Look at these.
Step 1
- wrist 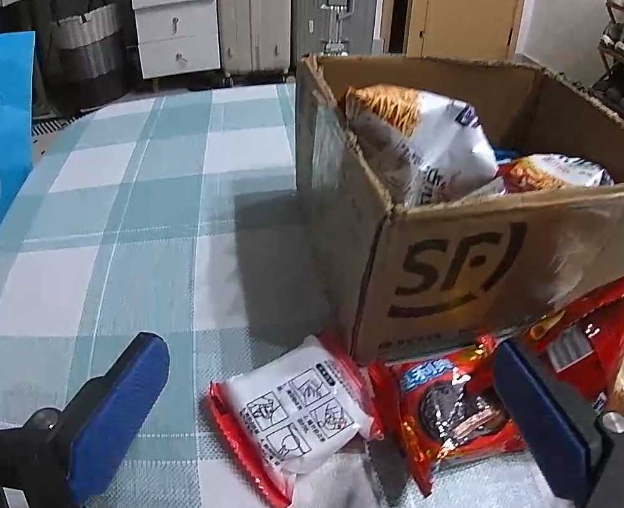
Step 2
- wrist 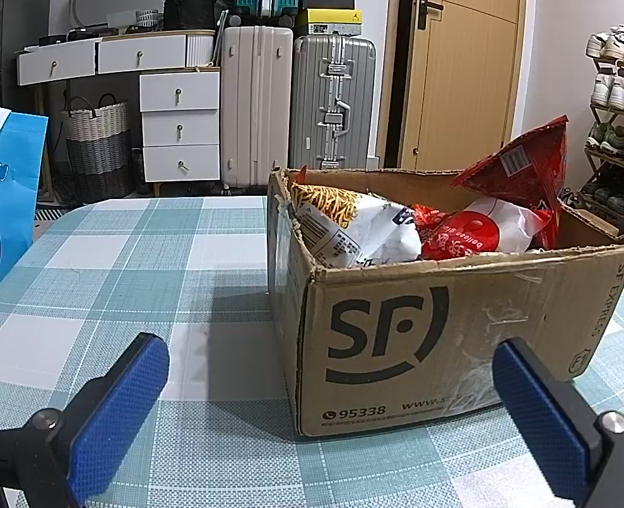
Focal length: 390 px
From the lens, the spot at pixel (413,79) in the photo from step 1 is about 32.2 cm away.
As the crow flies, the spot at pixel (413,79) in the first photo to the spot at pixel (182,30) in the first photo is 208.5 cm.
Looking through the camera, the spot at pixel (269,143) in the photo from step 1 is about 47.3 cm away.
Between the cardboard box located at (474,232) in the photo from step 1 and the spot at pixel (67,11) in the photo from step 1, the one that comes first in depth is the cardboard box located at (474,232) in the photo from step 1.
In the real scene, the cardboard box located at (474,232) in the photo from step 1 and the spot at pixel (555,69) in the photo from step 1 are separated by 331.7 cm, point to point.
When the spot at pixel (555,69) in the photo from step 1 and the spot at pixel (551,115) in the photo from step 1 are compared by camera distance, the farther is the spot at pixel (555,69) in the photo from step 1.
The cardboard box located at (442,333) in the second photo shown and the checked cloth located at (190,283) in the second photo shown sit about 31.4 cm from each other.
